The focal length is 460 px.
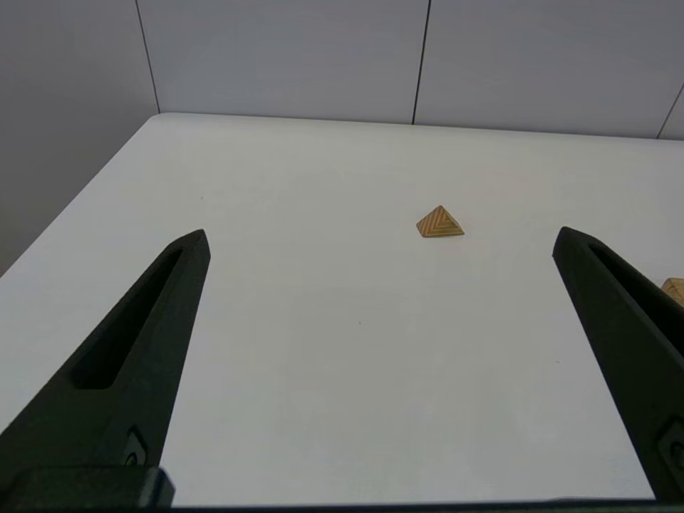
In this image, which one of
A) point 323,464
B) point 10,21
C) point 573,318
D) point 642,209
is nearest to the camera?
point 323,464

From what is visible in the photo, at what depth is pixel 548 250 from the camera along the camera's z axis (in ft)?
1.572

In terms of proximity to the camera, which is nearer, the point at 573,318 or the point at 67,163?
the point at 573,318

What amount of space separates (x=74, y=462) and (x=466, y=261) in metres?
0.427

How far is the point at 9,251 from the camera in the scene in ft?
3.021

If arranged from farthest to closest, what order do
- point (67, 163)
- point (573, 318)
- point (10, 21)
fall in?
1. point (67, 163)
2. point (10, 21)
3. point (573, 318)

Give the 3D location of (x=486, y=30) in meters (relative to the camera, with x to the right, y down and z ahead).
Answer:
(0.201, -0.314, 0.635)

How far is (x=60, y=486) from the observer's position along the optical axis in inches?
2.28

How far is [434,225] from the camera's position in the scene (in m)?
0.486

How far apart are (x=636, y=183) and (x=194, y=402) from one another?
1.995 ft

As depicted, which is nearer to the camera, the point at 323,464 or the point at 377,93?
the point at 323,464

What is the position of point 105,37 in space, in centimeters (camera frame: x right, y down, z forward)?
(-33.5, -31.1, 66.0)

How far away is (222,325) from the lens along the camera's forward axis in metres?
0.378

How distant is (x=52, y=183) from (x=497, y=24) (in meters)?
0.772

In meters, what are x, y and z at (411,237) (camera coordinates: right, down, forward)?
(0.074, -0.020, 0.487)

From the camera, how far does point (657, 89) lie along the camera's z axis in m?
0.676

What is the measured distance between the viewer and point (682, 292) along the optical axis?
1.263 feet

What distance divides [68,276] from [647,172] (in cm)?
71.9

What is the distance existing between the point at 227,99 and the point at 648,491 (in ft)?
2.255

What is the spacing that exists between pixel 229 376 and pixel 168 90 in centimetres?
53.1

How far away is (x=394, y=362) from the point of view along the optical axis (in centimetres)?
35.7

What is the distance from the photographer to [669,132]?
72.0 cm
